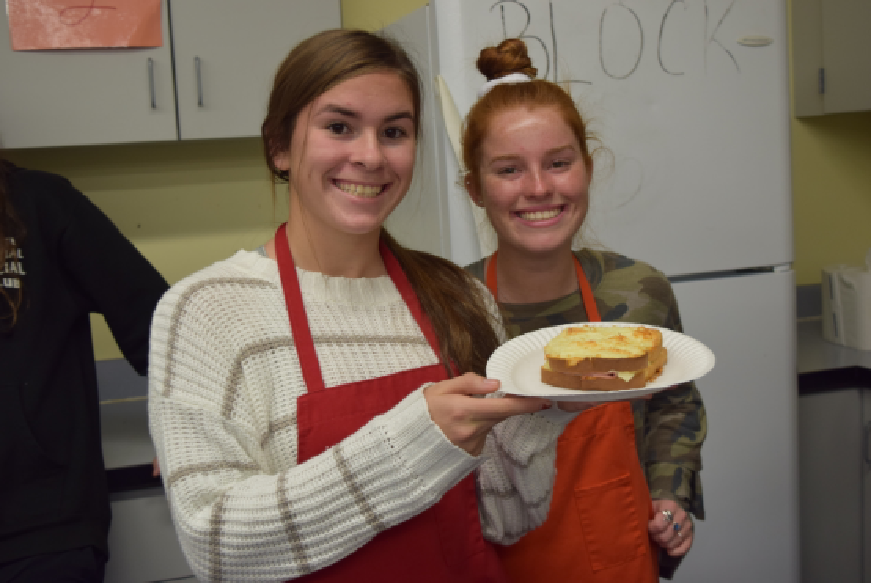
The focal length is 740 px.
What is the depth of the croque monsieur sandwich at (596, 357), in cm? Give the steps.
Edges: (544, 356), (666, 359)
True size ~ 13.3 cm
Size in pixels = sqrt((666 - 544)**2 + (359 - 356)**2) = 122 px
Depth = focal length * true size / size in pixels = 740 * 13.3 / 122 = 80.7 cm
